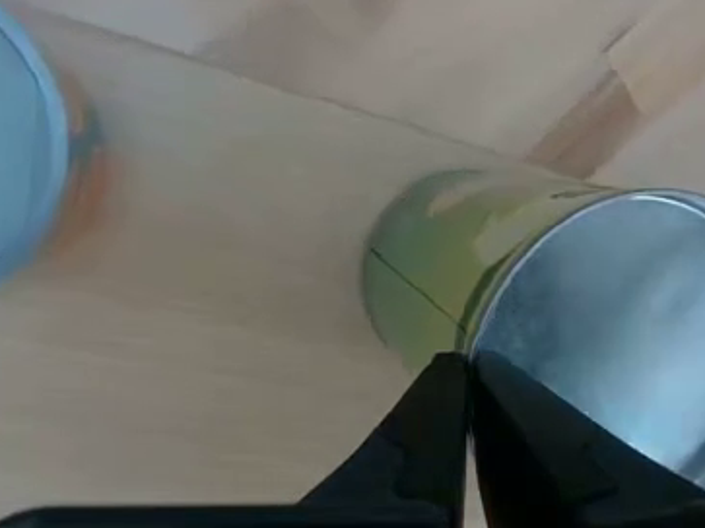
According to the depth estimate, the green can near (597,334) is 111 millimeters from the camera.
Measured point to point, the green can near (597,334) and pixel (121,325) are 129 millimeters apart.
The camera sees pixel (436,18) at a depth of 237 millimeters.
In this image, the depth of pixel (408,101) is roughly 239 millimeters.
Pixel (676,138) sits 270 millimeters from the camera.
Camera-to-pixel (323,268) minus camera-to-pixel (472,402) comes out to 100 millimeters.
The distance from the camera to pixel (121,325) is 180 millimeters.
